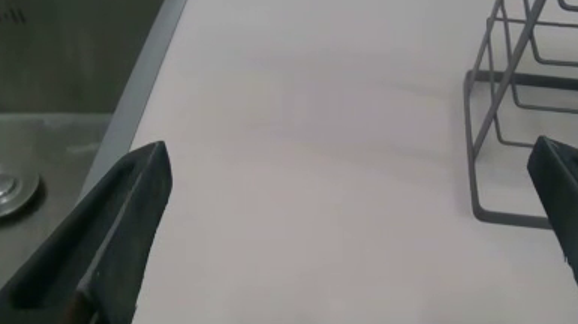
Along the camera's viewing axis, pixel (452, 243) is 31 cm out.
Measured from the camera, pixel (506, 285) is 29 cm away.
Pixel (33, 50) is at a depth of 60 cm.
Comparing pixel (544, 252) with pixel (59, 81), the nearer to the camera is pixel (544, 252).
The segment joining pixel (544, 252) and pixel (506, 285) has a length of 4 cm.
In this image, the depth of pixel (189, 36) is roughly 48 cm.
